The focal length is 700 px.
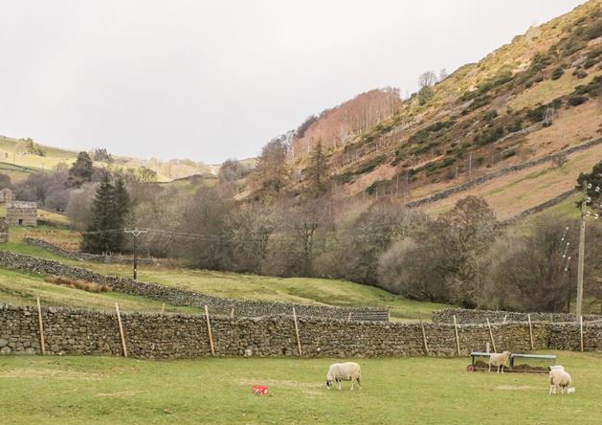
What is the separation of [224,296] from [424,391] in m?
45.4

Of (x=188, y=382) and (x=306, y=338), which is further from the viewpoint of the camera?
(x=306, y=338)

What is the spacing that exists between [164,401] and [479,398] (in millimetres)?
10177

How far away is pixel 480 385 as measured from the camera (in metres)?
26.5

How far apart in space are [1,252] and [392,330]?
1418 inches

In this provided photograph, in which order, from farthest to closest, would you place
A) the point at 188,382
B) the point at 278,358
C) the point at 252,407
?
the point at 278,358 > the point at 188,382 > the point at 252,407

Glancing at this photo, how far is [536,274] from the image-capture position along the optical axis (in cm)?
6877

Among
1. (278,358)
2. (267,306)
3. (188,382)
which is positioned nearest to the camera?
(188,382)

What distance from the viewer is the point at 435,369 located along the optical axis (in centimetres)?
3250

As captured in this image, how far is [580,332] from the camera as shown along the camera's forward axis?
1733 inches

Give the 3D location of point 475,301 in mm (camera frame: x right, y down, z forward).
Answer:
(19535, 9935, 78352)

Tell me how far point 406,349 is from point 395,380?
38.2 feet

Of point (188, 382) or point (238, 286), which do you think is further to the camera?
point (238, 286)

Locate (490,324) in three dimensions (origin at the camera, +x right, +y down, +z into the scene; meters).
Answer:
(11.50, 6.83, 42.41)

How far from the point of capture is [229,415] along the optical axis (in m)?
18.2

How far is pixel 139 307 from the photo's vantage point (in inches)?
1834

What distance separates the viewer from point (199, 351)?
104 feet

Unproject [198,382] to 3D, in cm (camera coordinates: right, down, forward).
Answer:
(-348, 578, 2376)

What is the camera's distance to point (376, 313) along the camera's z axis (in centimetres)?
5475

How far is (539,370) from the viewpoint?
1258 inches

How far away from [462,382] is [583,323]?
70.2 ft

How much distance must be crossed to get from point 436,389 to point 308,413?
745 centimetres

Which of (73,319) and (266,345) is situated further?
(266,345)
